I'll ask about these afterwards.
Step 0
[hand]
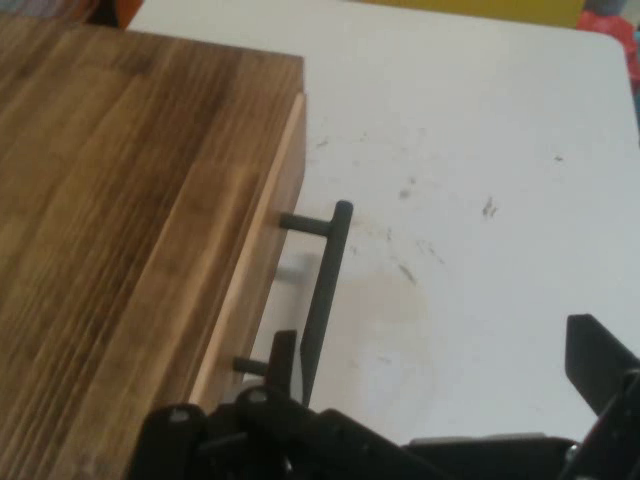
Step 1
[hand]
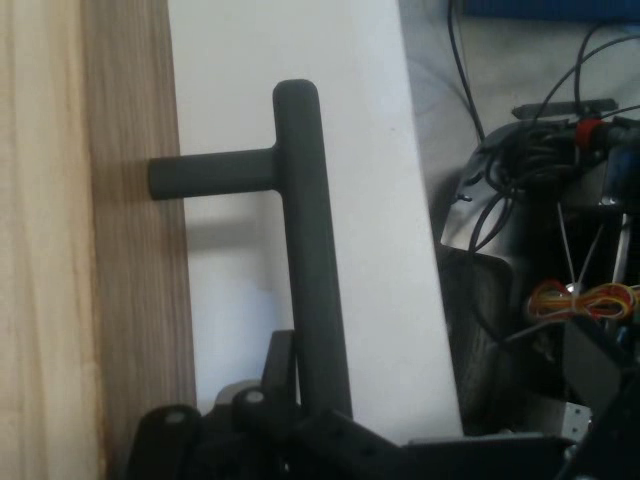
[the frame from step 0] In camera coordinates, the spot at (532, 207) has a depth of five hundred seventy-eight millimetres.
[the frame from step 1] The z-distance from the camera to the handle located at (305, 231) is one hundred seventy millimetres.
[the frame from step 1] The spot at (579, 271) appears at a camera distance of five hundred thirty-six millimetres.
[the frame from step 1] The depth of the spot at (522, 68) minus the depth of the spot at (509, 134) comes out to one hundred seventy-four millimetres.
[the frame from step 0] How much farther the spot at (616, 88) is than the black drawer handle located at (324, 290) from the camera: two hundred fifty-three millimetres.
